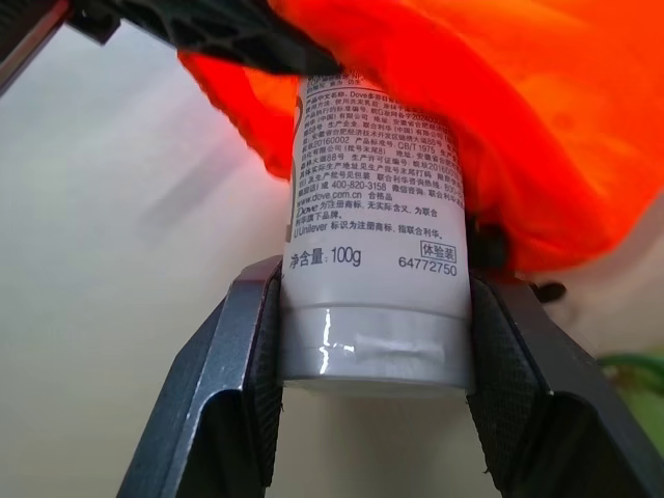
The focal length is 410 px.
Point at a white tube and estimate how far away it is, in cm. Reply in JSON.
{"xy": [374, 249], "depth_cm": 7.5}
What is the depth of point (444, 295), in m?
0.075
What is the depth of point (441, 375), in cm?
6.9
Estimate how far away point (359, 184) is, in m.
0.082
